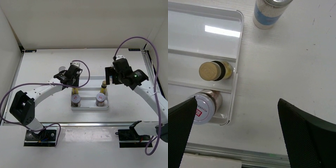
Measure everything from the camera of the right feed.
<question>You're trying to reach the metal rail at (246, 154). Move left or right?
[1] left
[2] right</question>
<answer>2</answer>
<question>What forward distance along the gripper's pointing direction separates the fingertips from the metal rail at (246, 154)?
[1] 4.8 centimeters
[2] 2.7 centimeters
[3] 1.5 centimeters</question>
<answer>3</answer>
